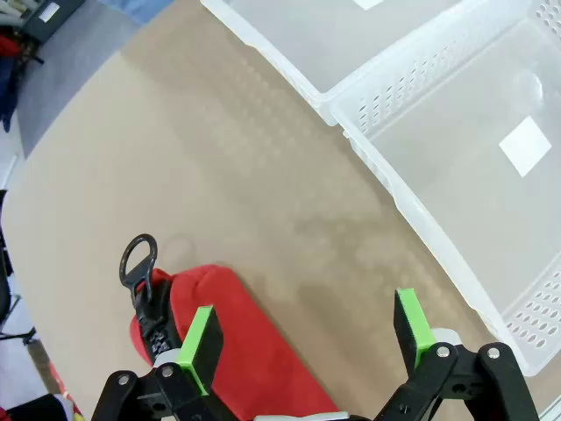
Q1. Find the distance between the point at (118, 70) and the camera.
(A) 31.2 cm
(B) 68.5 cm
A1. (A) 31.2 cm

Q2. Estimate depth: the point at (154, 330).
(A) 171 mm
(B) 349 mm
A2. (A) 171 mm

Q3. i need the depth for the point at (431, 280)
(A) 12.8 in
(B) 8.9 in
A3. (B) 8.9 in

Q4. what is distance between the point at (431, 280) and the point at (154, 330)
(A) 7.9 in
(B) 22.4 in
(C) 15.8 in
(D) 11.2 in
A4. (A) 7.9 in

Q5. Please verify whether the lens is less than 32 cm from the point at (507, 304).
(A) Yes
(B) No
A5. (A) Yes

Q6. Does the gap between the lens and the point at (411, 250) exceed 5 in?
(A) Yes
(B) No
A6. (A) Yes

